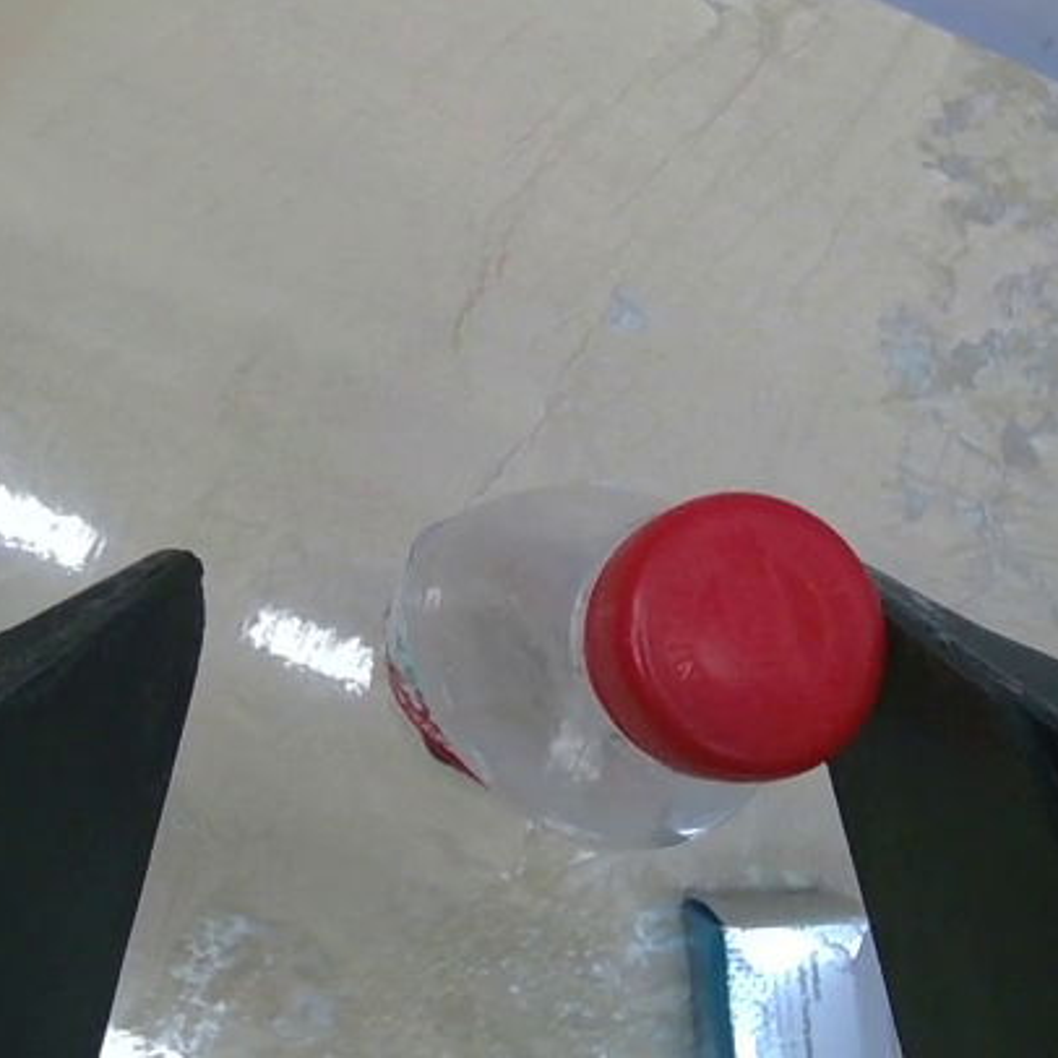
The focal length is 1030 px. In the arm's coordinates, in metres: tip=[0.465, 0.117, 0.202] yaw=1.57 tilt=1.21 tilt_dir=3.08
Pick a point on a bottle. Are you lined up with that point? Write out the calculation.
Bottle: at (626, 660)
Going straight down, the gripper lands at: (415, 690)
Error right in the image ≈ 0.007 m
Error up in the image ≈ -0.018 m (measured parallel to the ground, though from here the point appears above the landing spot)
Image right, in the arm's axes = (cos(yaw), sin(yaw)) = (cos(1.57), sin(1.57)) = (0.001, 1.000)
Image up, in the arm's axes = (-sin(yaw), cos(yaw)) = (-1.000, 0.001)
Move = error right * image right + error up * image up = 0.007 * (0.001, 1.000) + (-0.018) * (-1.000, 0.001) = (0.018, 0.007) m
New position = tip + move = (0.465, 0.117) + (0.018, 0.007) = (0.483, 0.124) m
Length of the move = sqrt(0.018^2 + 0.007^2) = 0.019 m
Lined up (within 0.02 m)? 0.019 < 0.02, so yes
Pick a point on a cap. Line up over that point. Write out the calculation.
Cap: at (730, 621)
Going straight down, the gripper lands at: (415, 690)
Error right in the image ≈ 0.017 m
Error up in the image ≈ -0.014 m (measured parallel to the ground, though from here the point appears above the landing spot)
Image right, in the arm's axes = (cos(yaw), sin(yaw)) = (cos(1.57), sin(1.57)) = (0.001, 1.000)
Image up, in the arm's axes = (-sin(yaw), cos(yaw)) = (-1.000, 0.001)
Move = error right * image right + error up * image up = 0.017 * (0.001, 1.000) + (-0.014) * (-1.000, 0.001) = (0.014, 0.017) m
New position = tip + move = (0.465, 0.117) + (0.014, 0.017) = (0.479, 0.134) m
Length of the move = sqrt(0.014^2 + 0.017^2) = 0.022 m
Lined up before the move (within 0.02 m)? 0.022 >= 0.02, so no
